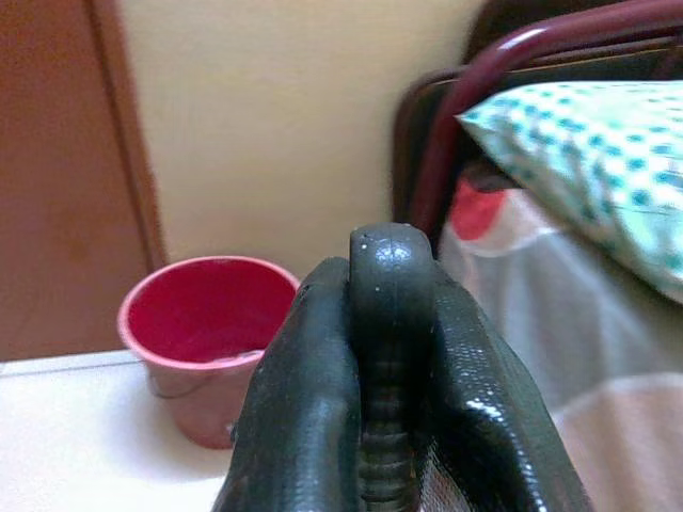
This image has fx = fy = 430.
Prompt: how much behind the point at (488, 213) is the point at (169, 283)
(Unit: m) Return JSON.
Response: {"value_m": 0.217}

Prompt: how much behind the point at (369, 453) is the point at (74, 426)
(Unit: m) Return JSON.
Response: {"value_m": 0.751}

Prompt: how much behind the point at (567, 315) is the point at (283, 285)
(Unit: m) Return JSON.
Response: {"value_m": 0.347}

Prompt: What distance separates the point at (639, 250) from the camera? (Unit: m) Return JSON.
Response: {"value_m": 0.383}

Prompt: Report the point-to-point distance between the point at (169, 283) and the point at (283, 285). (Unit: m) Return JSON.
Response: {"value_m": 0.216}

